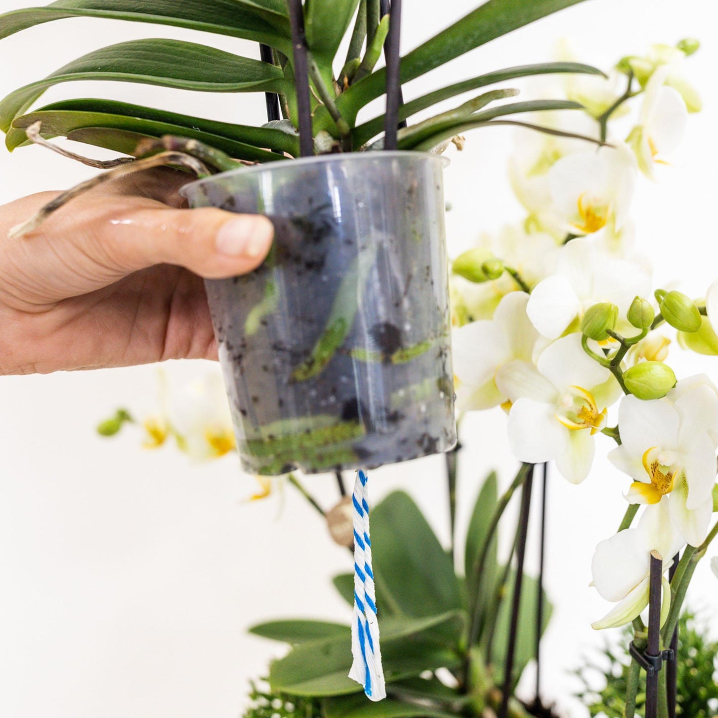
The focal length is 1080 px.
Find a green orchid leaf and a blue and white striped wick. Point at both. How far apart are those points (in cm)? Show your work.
Green orchid leaf: pixel (146, 125), depth ≈ 38.4 cm
Blue and white striped wick: pixel (364, 600), depth ≈ 39.7 cm
Difference in the image plane ≈ 18.9 cm
Depth difference = 39.7 - 38.4 = 1.3 cm
Straight-line distance = √(difference in the image plane² + depth difference²) = √(18.9² + 1.3²) = 18.9 cm
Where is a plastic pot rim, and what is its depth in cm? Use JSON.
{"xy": [313, 160], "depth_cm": 34.9}
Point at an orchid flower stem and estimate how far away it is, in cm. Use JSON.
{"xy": [485, 551], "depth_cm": 50.8}
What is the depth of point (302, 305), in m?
0.355
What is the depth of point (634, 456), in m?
0.402
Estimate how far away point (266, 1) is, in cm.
38.1
